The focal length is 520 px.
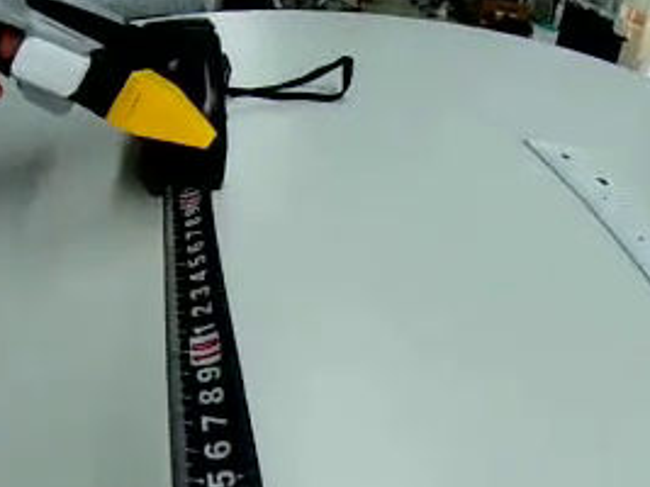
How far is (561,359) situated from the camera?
19.5 cm

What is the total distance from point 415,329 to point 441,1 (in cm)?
521.1

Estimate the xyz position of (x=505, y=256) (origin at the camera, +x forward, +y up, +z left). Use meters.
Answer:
(0.246, -0.003, -0.089)

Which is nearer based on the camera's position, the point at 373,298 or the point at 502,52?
the point at 373,298

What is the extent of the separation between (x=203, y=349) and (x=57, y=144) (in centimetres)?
23.3

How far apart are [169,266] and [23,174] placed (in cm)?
15.6

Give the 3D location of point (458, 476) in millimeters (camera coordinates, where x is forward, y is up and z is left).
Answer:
(148, -71, -45)

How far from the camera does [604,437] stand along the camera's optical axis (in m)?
0.165

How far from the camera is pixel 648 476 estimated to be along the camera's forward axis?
15.3cm

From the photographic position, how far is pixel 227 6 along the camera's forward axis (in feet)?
13.092

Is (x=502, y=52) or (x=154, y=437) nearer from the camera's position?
(x=154, y=437)

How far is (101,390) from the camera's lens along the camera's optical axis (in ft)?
0.526

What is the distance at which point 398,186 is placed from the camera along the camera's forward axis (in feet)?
0.943

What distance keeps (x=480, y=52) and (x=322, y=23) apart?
0.651ft

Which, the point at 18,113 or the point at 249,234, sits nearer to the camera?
the point at 249,234

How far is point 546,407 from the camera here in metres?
0.174

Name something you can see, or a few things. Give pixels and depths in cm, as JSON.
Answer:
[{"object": "dark blade", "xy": [208, 441], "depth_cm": 13.8}, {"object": "case", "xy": [195, 64], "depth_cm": 23.8}]

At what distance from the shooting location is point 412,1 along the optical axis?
15.643ft
